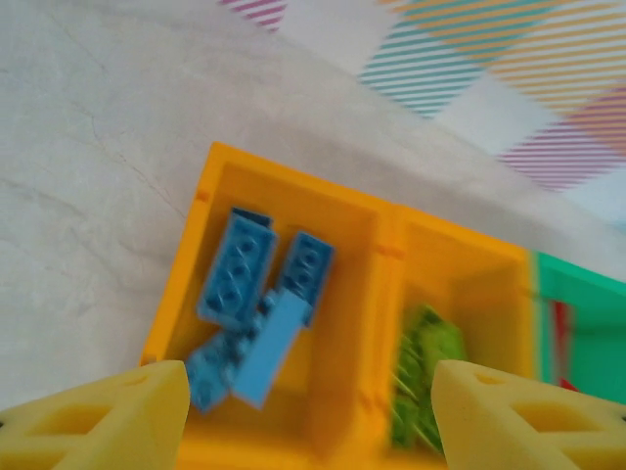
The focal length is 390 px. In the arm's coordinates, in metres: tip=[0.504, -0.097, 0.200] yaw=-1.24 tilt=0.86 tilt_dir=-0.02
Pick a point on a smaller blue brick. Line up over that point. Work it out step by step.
Smaller blue brick: at (303, 276)
Where the gripper would land: (211, 377)
Gap right in the image ≈ 0.059 m
Gap up in the image ≈ 0.067 m
Image right, in the arm's axes = (cos(yaw), sin(yaw)) = (cos(-1.24), sin(-1.24)) = (0.325, -0.946)
Image up, in the arm's axes = (-sin(yaw), cos(yaw)) = (0.946, 0.325)
Move = gap right × image right + gap up × image up = 0.059 × (0.325, -0.946) + 0.067 × (0.946, 0.325) = (0.083, -0.034) m
Goal = tip + move = (0.504, -0.097) + (0.083, -0.034) = (0.587, -0.131) m
Length of the move = √(0.083² + (-0.034)²) = 0.090 m
Lined up to begin with (within 0.02 m)? 0.090 ≥ 0.02, so no
